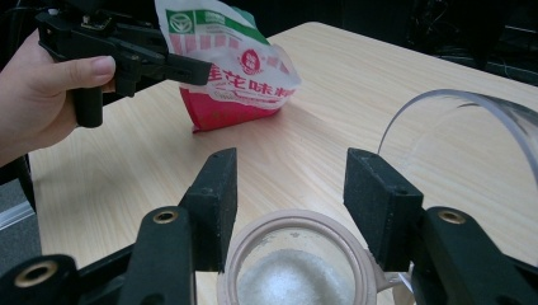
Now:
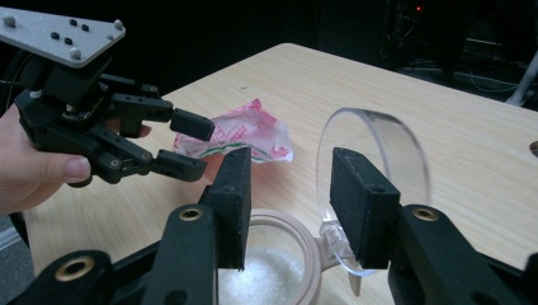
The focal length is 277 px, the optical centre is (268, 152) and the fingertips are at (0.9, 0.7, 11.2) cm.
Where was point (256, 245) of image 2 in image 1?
[287, 249]
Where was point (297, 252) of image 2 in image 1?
[337, 260]
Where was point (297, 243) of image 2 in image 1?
[342, 253]
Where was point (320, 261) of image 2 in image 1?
[375, 280]
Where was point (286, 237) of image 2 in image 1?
[325, 243]
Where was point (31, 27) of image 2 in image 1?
out of view
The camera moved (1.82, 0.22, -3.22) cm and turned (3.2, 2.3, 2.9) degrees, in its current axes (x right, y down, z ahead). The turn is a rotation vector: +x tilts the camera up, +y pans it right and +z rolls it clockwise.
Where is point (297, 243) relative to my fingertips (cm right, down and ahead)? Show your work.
In image 1: (342, 253)
Lens distortion: small
Without the rotation = (342, 253) rotated by (-3.2, -2.3, -2.9) degrees = (337, 266)
Shift in x = 337 − 297 = 40 px
Pixels from centre = 337 − 268 = 69 px
Depth = (focal length × move right − pixels from centre × move ahead) ÷ shift = (277 × 1.82 − 69 × (-3.22)) ÷ 40 = (504.14 − (-222.18)) ÷ 40 = 726.32 ÷ 40 = 18.2 cm
Right of the camera = (x − centre x) × depth ÷ focal length = (297 − 268) × 18.2 ÷ 277 = 1.9 cm
Down from the camera = (y − centre y) × depth ÷ focal length = (243 − 152) × 18.2 ÷ 277 = 6.0 cm
Offset = (right, down, depth) − fingertips = (1.9, 6.0, 18.2) − (0.9, 0.7, 11.2) = (1.0, 5.3, 7.0) cm
Is that point where the fingertips would close? no
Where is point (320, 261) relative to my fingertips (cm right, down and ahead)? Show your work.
In image 1: (375, 280)
Lens distortion: small
Without the rotation = (375, 280) rotated by (-3.2, -2.3, -2.9) degrees = (372, 292)
Shift in x = 372 − 320 = 52 px
Pixels from centre = 372 − 268 = 104 px
Depth = (focal length × move right − pixels from centre × move ahead) ÷ shift = (277 × 1.82 − 104 × (-3.22)) ÷ 52 = (504.14 − (-334.88)) ÷ 52 = 839.02 ÷ 52 = 16.1 cm
Right of the camera = (x − centre x) × depth ÷ focal length = (320 − 268) × 16.1 ÷ 277 = 3.0 cm
Down from the camera = (y − centre y) × depth ÷ focal length = (261 − 152) × 16.1 ÷ 277 = 6.3 cm
Offset = (right, down, depth) − fingertips = (3.0, 6.3, 16.1) − (0.9, 0.7, 11.2) = (2.1, 5.6, 4.9) cm
Is that point where the fingertips would close? no
